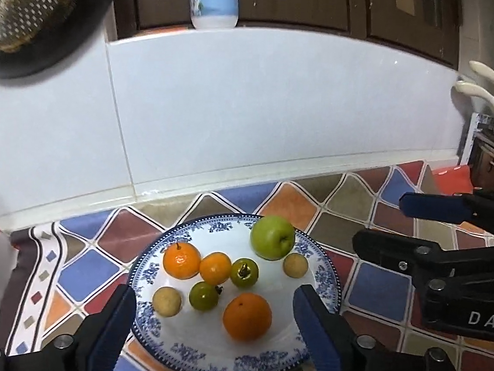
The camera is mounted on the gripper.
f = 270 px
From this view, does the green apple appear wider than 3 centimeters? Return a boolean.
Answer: true
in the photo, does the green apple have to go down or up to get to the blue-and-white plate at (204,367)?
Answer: down
